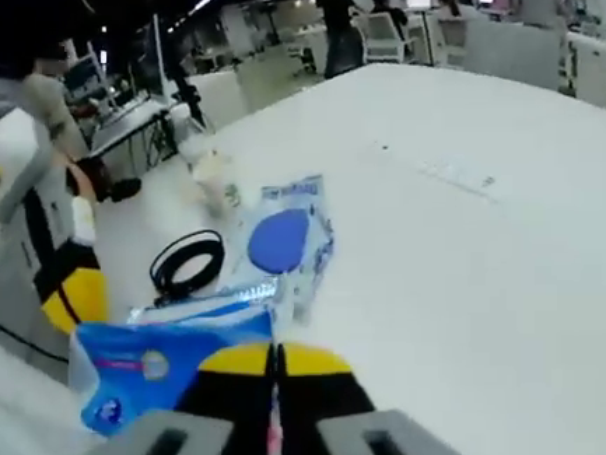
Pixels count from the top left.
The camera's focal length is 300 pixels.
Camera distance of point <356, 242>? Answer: 13.6 in
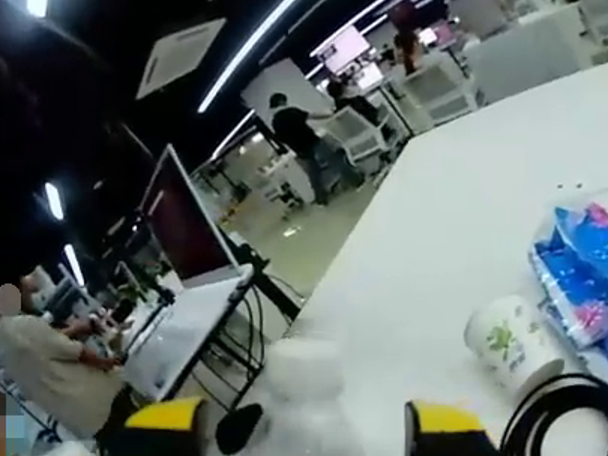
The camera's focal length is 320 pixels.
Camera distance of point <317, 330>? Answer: 20.0 in
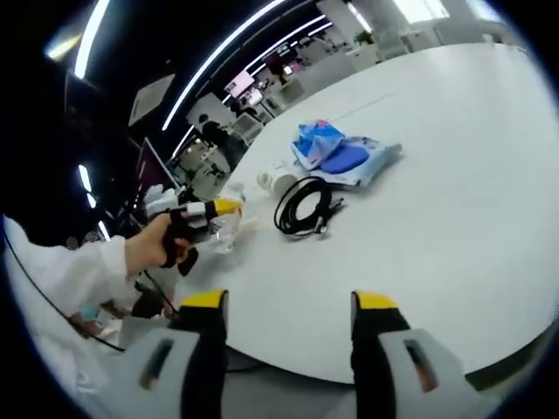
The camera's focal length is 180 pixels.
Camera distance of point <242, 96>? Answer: 123.8 in
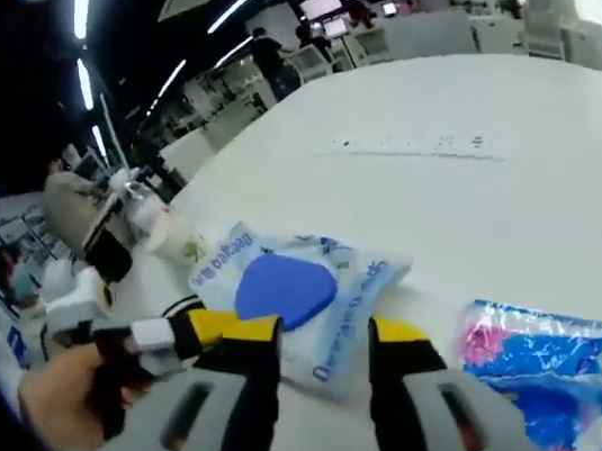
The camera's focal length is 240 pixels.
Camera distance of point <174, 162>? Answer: 68.9 in
